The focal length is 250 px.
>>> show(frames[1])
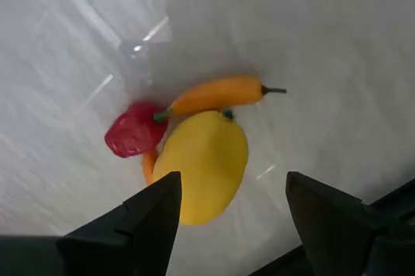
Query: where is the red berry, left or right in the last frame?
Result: left
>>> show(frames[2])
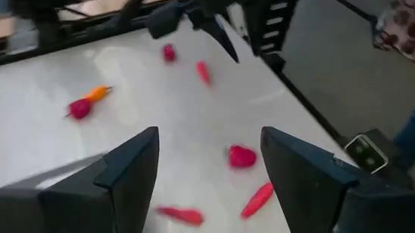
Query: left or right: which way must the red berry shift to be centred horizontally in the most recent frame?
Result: right
